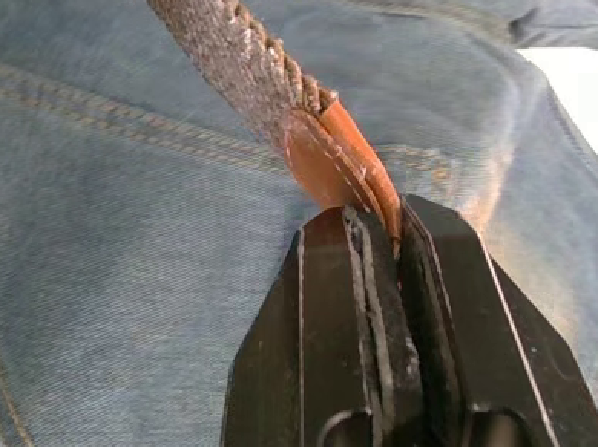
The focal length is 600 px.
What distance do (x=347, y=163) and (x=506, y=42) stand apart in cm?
22.9

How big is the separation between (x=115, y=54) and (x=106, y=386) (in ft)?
0.339

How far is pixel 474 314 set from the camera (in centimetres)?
6.5

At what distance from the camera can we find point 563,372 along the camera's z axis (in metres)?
0.061

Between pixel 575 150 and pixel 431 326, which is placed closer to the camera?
pixel 431 326

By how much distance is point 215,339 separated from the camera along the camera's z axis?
19.3 centimetres

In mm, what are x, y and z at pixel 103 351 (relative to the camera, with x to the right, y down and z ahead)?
(-57, 37, 179)

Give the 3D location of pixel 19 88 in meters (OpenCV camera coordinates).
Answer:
(-0.083, -0.040, 0.179)

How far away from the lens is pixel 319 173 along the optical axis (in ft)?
0.305

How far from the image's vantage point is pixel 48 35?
0.185 meters

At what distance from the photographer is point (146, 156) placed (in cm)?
19.2

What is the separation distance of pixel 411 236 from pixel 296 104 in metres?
0.027

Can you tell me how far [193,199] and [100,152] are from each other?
0.105 ft

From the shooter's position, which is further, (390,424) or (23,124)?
(23,124)

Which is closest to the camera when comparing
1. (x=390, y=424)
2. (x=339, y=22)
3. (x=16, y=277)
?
(x=390, y=424)

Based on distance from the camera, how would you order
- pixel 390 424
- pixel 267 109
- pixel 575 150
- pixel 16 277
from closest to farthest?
pixel 390 424, pixel 267 109, pixel 16 277, pixel 575 150

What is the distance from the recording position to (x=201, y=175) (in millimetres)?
198

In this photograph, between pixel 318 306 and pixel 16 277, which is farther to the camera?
pixel 16 277

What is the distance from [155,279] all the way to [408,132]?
10.7 cm

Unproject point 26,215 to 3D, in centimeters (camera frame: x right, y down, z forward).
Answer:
(-7.9, -0.3, 17.9)

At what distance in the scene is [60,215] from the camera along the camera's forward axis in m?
0.182

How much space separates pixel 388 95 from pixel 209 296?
10.3 cm

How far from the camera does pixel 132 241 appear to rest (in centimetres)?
18.7
